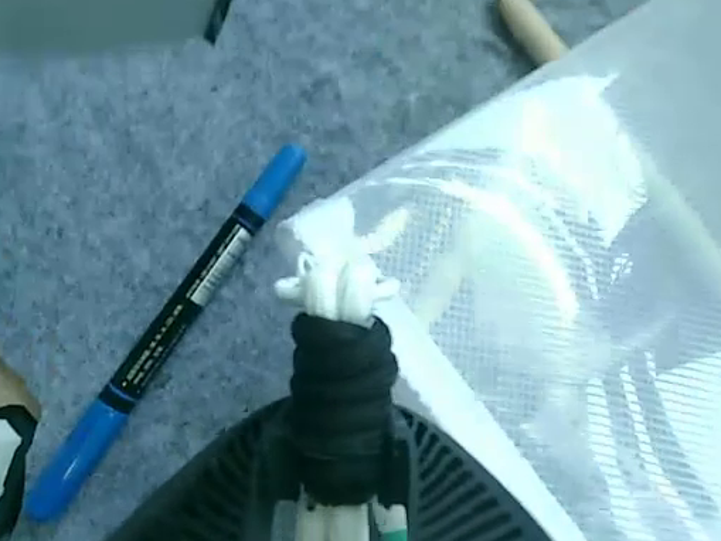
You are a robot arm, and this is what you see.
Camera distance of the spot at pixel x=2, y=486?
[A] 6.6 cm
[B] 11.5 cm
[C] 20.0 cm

C

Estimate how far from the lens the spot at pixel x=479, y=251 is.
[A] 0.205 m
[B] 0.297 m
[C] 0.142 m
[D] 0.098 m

A

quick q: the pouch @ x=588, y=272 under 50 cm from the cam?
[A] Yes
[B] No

A

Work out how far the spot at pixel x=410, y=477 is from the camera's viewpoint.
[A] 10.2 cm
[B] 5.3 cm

A

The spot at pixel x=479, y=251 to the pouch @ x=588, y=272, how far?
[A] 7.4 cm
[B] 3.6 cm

B

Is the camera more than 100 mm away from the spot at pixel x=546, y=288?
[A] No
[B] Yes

B

